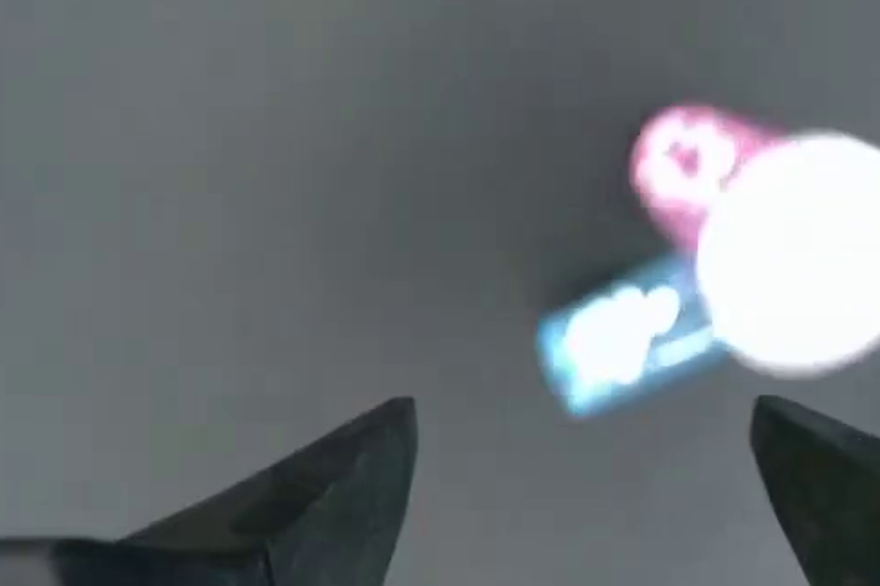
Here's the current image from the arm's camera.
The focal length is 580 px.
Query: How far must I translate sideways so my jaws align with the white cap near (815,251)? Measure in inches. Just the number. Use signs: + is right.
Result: 1.1
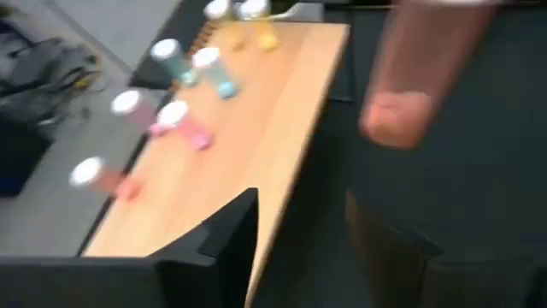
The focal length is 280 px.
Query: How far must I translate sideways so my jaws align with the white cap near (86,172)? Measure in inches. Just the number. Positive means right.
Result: -7.6
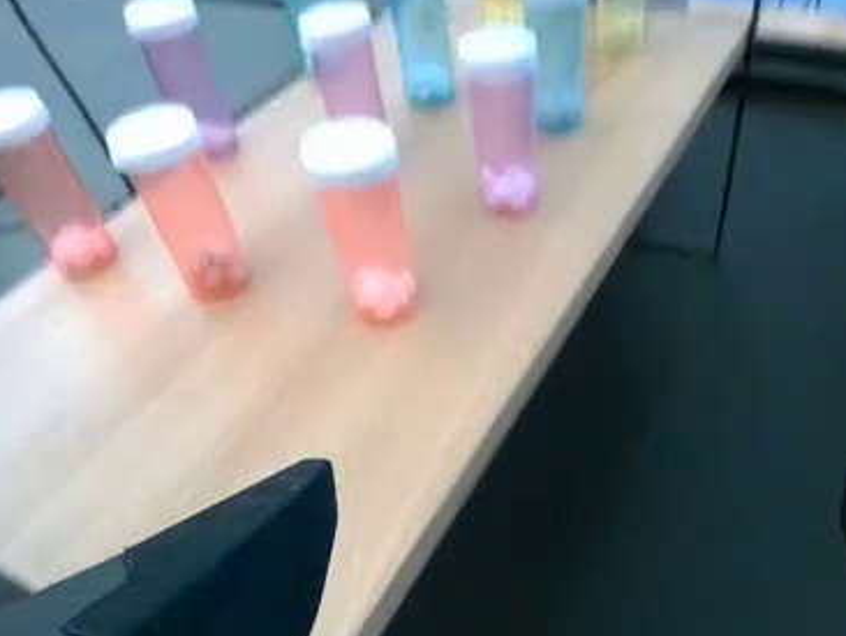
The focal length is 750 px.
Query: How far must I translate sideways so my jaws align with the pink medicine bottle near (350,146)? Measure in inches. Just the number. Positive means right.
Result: -2.3
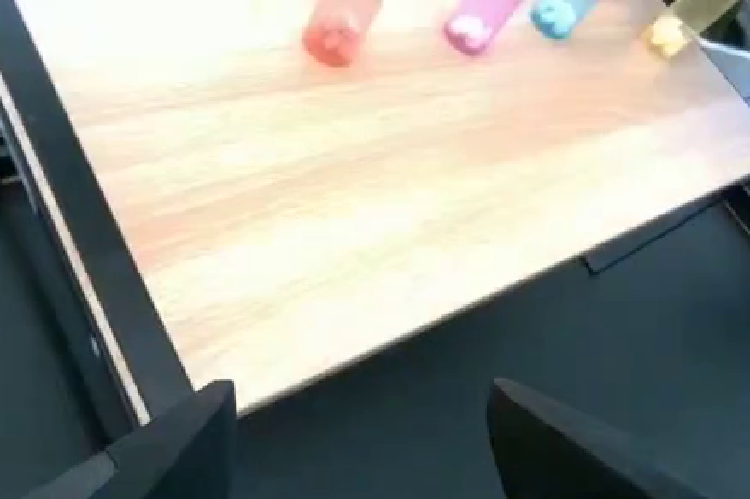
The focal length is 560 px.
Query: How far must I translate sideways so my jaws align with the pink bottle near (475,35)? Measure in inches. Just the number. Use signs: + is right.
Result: 2.6
